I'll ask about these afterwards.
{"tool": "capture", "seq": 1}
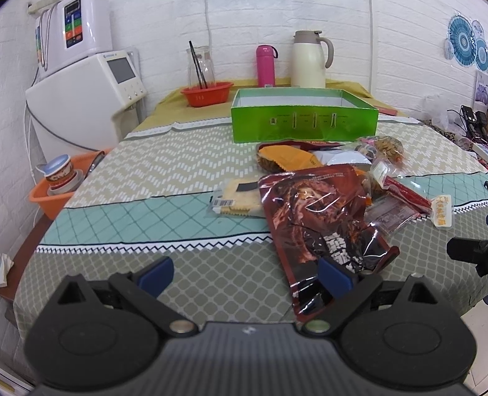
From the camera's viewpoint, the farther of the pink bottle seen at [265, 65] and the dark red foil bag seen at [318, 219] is the pink bottle.
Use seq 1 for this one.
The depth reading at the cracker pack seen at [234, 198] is 261 millimeters.
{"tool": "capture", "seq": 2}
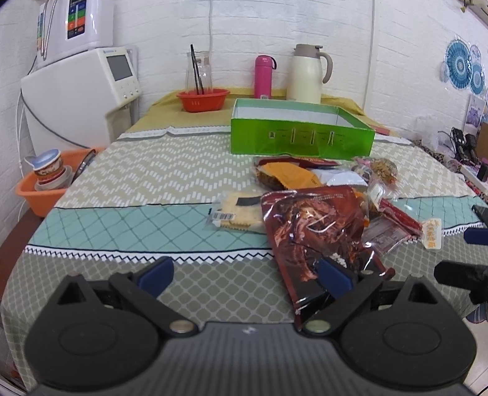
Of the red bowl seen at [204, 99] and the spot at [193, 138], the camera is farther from the red bowl seen at [204, 99].
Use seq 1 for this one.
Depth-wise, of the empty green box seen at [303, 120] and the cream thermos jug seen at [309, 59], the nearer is the empty green box.
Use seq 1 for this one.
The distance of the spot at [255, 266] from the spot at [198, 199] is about 128 millimeters.
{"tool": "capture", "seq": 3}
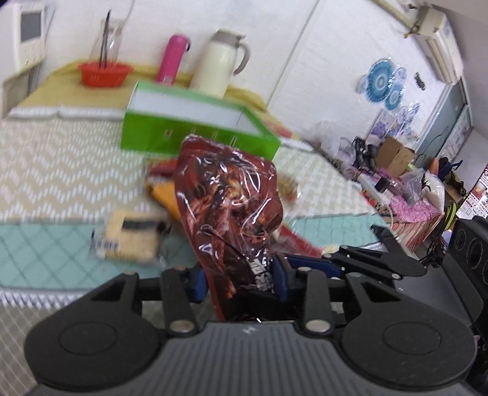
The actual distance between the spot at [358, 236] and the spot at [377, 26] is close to 1211 millimeters.
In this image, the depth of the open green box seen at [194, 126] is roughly 343 millimeters.
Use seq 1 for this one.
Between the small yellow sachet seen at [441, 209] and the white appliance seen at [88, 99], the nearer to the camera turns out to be the small yellow sachet.
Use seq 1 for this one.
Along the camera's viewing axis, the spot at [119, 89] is 610 millimeters out.
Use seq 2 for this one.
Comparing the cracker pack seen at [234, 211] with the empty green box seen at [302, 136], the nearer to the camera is the cracker pack.
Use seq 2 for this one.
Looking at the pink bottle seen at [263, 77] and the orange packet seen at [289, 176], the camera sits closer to the orange packet.
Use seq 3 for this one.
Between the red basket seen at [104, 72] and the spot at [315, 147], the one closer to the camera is the red basket seen at [104, 72].
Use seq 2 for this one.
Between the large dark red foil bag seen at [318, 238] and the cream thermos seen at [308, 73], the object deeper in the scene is the cream thermos.
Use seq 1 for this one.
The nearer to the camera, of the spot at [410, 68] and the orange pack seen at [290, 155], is the orange pack seen at [290, 155].
